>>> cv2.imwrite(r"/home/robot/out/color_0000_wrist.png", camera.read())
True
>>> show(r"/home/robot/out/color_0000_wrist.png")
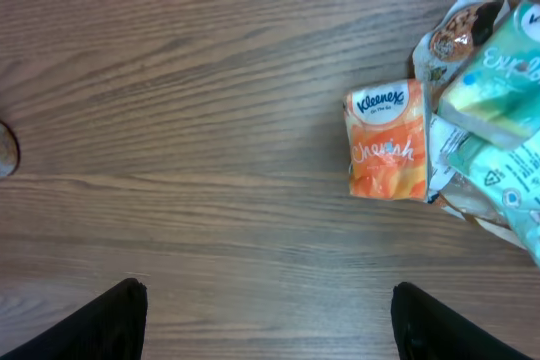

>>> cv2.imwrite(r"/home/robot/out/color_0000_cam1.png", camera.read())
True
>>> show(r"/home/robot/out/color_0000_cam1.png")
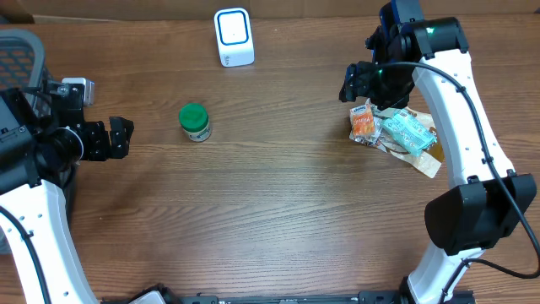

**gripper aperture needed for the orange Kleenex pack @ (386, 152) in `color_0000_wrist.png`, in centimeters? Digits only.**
4.8

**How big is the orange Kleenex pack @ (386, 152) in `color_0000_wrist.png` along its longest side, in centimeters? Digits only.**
7.5

